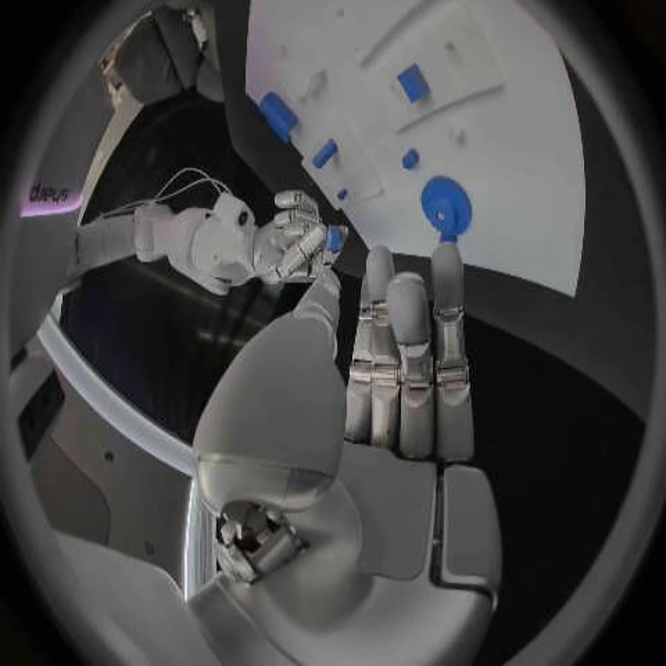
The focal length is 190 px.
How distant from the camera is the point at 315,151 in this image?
0.253 meters

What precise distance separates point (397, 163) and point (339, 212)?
0.228 metres

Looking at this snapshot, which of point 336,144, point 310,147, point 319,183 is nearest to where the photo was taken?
point 336,144

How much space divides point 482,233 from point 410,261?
171mm

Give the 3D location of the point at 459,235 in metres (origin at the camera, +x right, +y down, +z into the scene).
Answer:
(0.152, -0.095, 0.185)

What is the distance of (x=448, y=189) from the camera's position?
14.4 cm

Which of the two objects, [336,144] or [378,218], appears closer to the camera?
[336,144]

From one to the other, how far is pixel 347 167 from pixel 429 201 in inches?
5.08

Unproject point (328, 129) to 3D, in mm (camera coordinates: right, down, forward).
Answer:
(-10, -224, 198)

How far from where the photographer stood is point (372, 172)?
0.211 m

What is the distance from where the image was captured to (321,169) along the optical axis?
0.276 m

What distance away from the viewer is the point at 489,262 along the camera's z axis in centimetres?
17.2

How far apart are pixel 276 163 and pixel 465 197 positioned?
448 mm

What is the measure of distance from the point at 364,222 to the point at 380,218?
0.056 m

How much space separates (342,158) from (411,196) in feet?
0.351

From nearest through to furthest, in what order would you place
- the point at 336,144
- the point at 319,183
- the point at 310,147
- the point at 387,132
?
1. the point at 387,132
2. the point at 336,144
3. the point at 310,147
4. the point at 319,183

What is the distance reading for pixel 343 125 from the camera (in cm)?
17.8

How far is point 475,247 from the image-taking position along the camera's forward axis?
177 millimetres

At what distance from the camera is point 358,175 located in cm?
22.9

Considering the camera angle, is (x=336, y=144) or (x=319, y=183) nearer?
(x=336, y=144)

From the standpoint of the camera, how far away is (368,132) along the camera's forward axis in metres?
0.167

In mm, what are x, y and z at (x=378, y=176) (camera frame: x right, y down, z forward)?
(58, -169, 215)

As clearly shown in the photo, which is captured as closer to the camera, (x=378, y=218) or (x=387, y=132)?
(x=387, y=132)
